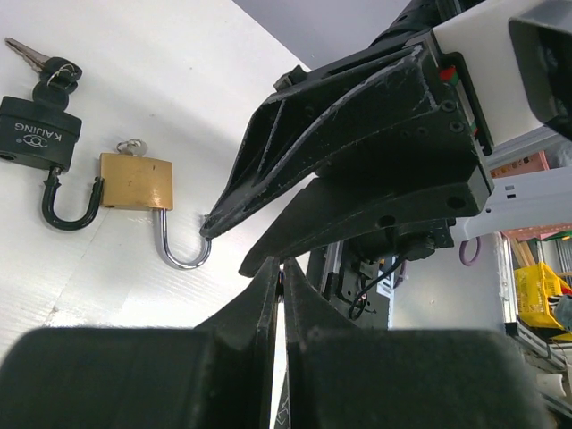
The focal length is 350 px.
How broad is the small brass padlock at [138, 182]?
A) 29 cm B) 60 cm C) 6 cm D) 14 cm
C)

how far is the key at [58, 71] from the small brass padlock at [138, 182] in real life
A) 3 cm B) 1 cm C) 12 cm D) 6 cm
C)

